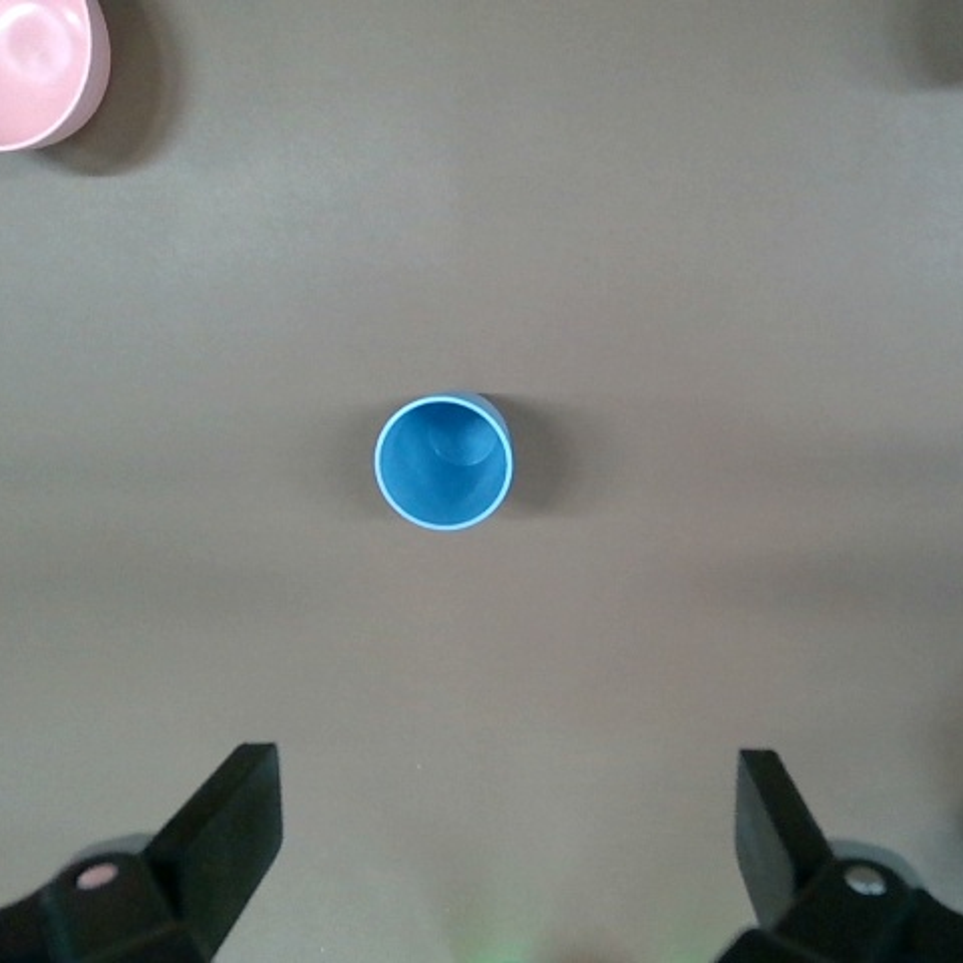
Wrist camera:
Query: The distance from the gripper fingertips to the blue cup at pixel (444, 452) is what?
[1] 26.3 inches [2] 15.8 inches [3] 43.6 inches
Result: 2
